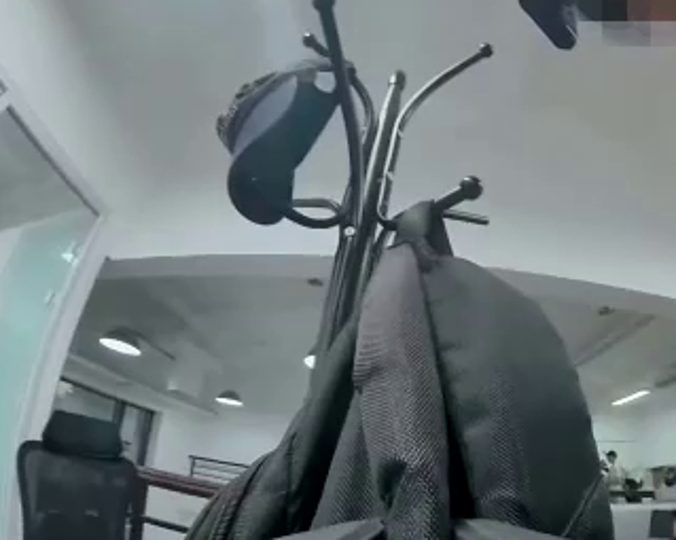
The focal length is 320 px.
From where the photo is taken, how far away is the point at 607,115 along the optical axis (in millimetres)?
1997

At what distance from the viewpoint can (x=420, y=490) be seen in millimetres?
85

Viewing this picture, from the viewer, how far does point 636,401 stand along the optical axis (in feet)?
11.850

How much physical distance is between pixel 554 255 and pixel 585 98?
1.561 metres

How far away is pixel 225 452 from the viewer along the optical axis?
5488mm

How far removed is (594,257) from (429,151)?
1.240 metres

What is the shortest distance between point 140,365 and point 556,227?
18.110 ft

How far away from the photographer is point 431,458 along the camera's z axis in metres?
0.093

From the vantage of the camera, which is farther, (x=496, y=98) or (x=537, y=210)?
(x=496, y=98)

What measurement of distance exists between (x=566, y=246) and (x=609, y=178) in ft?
2.876

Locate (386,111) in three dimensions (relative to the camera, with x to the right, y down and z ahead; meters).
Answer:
(0.062, -0.232, 0.465)

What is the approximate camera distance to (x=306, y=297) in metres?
4.177

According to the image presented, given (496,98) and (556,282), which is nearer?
(556,282)

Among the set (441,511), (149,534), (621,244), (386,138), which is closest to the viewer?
(441,511)

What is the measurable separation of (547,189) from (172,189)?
8.272ft

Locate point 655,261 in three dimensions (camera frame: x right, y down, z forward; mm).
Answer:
(1914, -195, 1416)

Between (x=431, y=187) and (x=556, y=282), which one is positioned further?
(x=431, y=187)

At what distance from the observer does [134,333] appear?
13.605ft

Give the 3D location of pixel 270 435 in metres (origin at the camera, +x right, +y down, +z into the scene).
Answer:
(-1.383, 2.975, 5.495)

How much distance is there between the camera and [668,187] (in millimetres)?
1759

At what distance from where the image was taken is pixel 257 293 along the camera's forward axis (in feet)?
13.933

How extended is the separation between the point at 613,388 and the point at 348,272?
19.970 ft

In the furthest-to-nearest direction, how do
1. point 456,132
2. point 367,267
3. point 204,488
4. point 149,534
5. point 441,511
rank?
point 149,534
point 456,132
point 204,488
point 367,267
point 441,511
